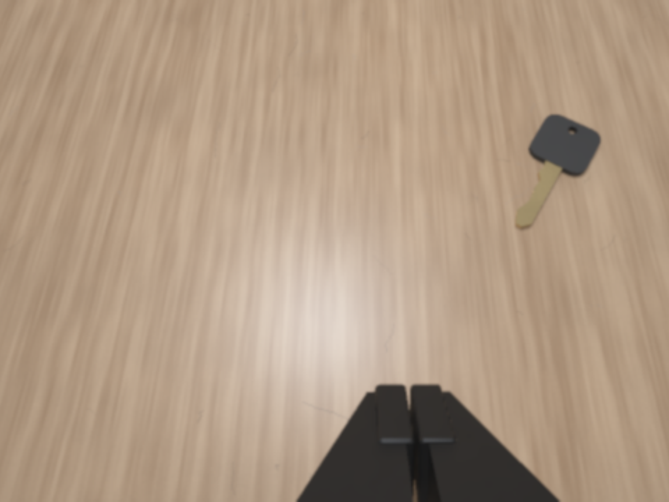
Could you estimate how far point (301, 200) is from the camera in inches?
7.83

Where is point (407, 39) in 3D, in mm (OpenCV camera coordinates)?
(35, -101, 232)

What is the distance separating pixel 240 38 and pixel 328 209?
10.5 centimetres

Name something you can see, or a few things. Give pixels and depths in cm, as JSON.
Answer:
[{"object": "key", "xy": [558, 158], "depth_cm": 19.5}]

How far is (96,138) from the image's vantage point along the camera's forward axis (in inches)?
8.61

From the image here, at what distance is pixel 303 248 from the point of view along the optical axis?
0.623 ft

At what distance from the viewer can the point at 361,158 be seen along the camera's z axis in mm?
205

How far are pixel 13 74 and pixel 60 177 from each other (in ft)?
0.22

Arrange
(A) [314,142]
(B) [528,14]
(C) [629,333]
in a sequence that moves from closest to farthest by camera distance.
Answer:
(C) [629,333] < (A) [314,142] < (B) [528,14]

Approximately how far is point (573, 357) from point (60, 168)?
21.7 centimetres

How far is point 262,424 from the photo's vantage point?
0.16 m

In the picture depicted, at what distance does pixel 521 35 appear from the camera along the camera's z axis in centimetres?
22.8

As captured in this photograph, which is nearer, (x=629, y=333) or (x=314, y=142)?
(x=629, y=333)

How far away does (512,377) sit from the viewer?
16.4 centimetres

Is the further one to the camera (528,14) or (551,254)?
(528,14)

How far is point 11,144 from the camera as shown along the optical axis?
22.0 centimetres

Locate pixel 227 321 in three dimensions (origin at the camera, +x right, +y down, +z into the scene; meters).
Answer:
(-0.038, 0.026, 0.180)

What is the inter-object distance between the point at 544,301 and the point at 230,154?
5.51 inches
